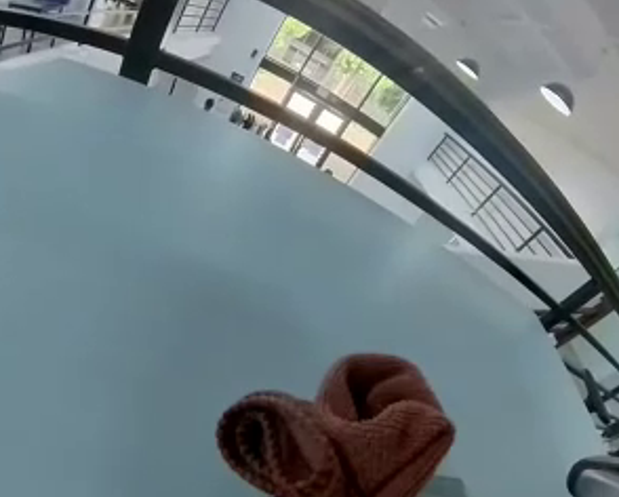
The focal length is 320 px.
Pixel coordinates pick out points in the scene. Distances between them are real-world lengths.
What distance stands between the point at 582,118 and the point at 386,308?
5.852 m

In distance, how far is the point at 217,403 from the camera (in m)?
0.165

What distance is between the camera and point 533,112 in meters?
4.705

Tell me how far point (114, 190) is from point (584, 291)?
1271 millimetres

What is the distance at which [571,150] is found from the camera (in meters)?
4.184

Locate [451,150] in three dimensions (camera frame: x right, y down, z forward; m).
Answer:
(3.033, -2.265, 6.820)

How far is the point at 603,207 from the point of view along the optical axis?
12.496 ft

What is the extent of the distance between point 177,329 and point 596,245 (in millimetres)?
1138

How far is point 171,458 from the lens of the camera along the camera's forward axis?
5.04 inches

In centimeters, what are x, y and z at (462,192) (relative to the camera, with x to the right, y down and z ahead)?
(301.9, -123.7, 621.6)

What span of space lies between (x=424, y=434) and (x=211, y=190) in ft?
1.045

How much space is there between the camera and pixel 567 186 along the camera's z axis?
168.05 inches

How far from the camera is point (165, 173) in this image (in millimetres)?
321

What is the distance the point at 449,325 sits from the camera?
1.327 feet

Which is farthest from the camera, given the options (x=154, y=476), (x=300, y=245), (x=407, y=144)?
(x=407, y=144)

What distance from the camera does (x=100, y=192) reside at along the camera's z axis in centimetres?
25.3

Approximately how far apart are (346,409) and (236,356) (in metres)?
0.126

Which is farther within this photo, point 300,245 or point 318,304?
point 300,245

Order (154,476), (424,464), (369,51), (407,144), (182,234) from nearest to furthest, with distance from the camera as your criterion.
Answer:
(424,464)
(154,476)
(182,234)
(369,51)
(407,144)

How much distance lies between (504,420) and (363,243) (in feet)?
0.970

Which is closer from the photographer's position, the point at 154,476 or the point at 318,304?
the point at 154,476

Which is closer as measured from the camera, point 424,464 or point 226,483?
point 424,464

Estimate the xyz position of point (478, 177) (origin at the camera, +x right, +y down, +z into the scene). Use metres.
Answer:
(3.273, -1.530, 6.008)
